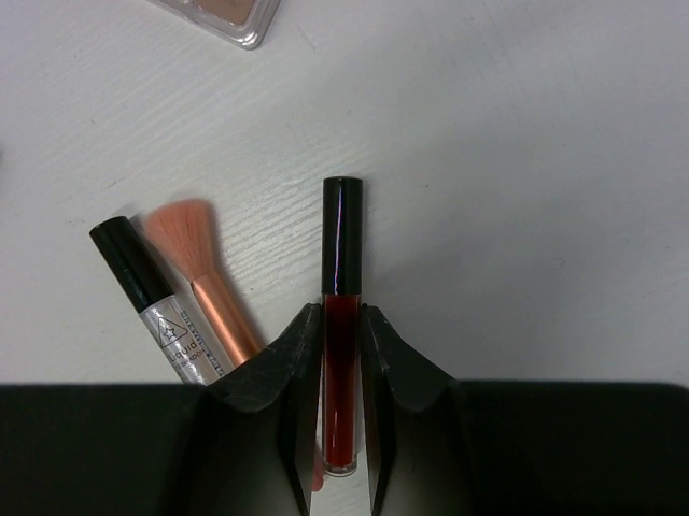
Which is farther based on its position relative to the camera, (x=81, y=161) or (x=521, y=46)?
(x=81, y=161)

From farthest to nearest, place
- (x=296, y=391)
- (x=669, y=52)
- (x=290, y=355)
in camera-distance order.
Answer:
(x=669, y=52) > (x=290, y=355) > (x=296, y=391)

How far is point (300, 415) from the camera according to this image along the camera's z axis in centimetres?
8.0

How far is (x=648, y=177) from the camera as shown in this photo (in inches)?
5.28

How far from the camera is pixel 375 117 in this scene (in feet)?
0.47

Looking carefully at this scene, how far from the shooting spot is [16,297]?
0.547 feet

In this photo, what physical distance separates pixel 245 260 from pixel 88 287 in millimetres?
65

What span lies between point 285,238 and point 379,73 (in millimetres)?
64

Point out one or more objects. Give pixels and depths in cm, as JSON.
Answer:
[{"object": "peach brush", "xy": [199, 269], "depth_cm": 14.8}, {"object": "dark-red lip gloss tube", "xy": [342, 241], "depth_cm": 13.6}, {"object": "silver tube", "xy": [152, 301], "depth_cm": 14.8}]

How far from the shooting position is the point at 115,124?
0.504ft

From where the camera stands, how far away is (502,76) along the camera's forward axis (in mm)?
136

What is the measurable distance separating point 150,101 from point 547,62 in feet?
0.45

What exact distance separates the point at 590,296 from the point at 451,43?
0.10 meters

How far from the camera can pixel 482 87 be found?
0.450 ft

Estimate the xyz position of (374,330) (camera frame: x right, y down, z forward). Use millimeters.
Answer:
(9, 20, 115)

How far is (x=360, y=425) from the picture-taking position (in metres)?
0.15

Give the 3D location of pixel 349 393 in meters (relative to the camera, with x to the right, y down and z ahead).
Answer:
(0.003, 0.047, 0.143)

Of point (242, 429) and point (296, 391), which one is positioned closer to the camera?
point (242, 429)
